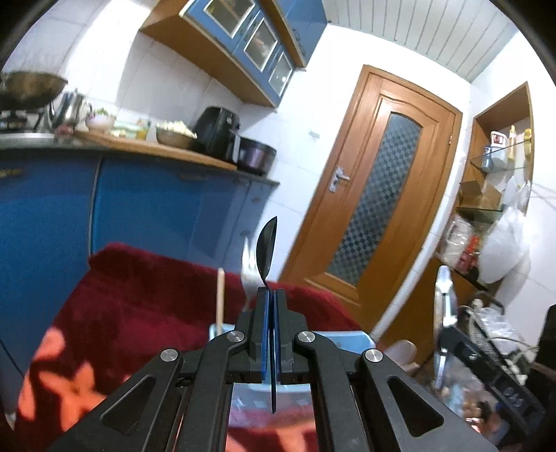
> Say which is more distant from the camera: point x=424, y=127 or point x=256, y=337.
point x=424, y=127
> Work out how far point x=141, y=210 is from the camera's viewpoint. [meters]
0.545
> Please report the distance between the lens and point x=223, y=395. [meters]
0.052
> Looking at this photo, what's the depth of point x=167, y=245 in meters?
0.733
